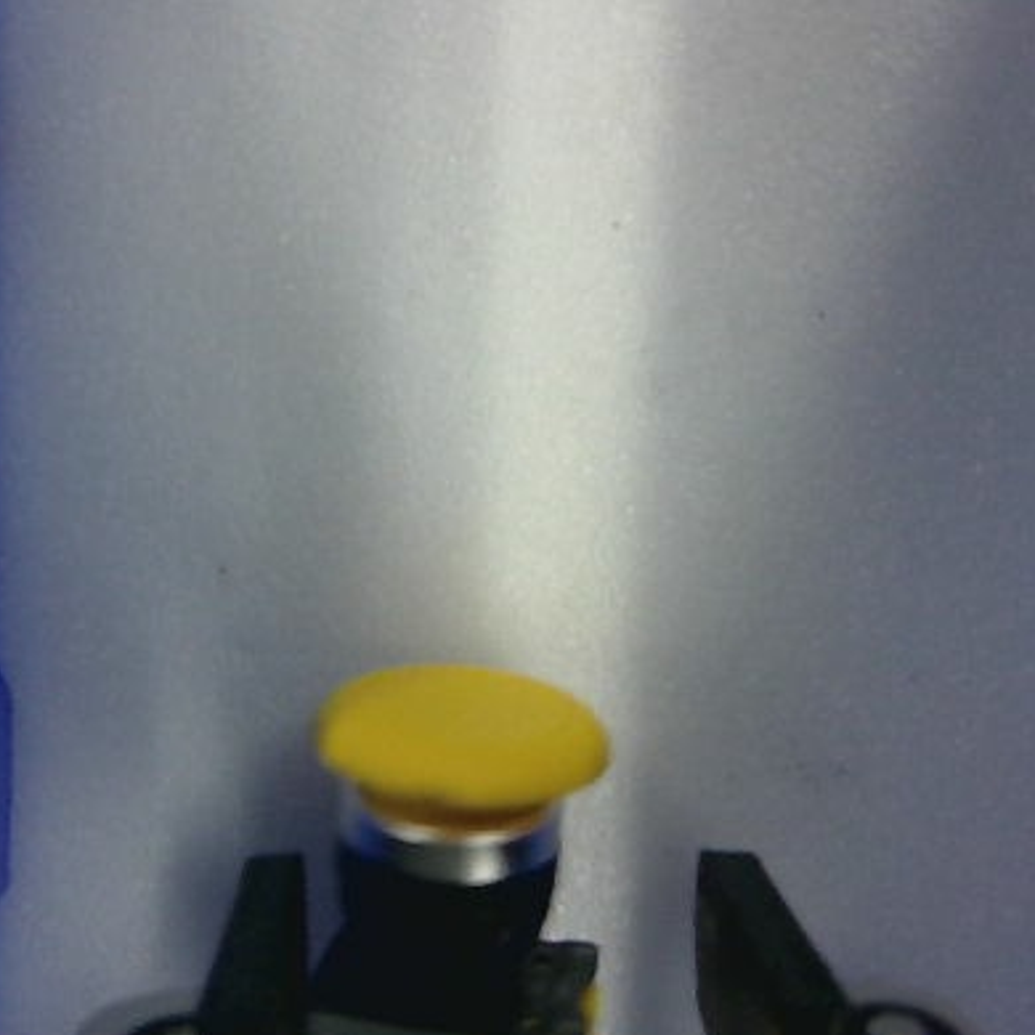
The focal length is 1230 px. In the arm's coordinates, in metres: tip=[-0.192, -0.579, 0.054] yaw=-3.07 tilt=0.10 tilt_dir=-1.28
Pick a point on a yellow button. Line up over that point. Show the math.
Yellow button: pixel (441, 744)
Where the gripper would land: (499, 924)
Offset right in the image ≈ -0.006 m
Offset up in the image ≈ 0.023 m
Image right, in the arm's axes = (cos(yaw), sin(yaw)) = (cos(-3.07), sin(-3.07)) = (-0.997, -0.072)
Image up, in the arm's axes = (-sin(yaw), cos(yaw)) = (0.072, -0.997)
Move = offset right * image right + offset up * image up = -0.006 * (-0.997, -0.072) + 0.023 * (0.072, -0.997) = (0.008, -0.022) m
Target = tip + move = (-0.192, -0.579) + (0.008, -0.022) = (-0.184, -0.601) m
Length of the move = sqrt(0.008^2 + (-0.022)^2) = 0.023 m
Already lined up (within 0.02 m)? 0.023 >= 0.02, so no
